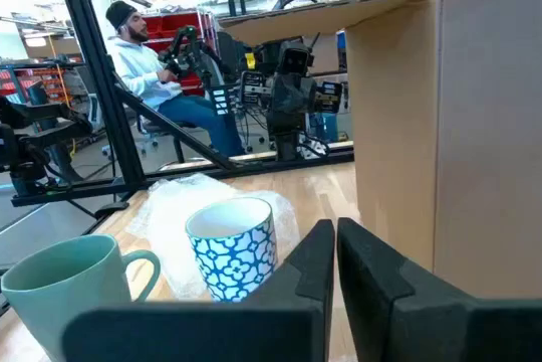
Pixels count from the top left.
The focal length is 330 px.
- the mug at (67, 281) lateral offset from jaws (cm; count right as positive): -21.2
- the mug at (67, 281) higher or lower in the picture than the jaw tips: lower
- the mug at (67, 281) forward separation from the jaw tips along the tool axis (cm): 12.8
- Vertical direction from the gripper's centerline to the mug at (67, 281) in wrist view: down
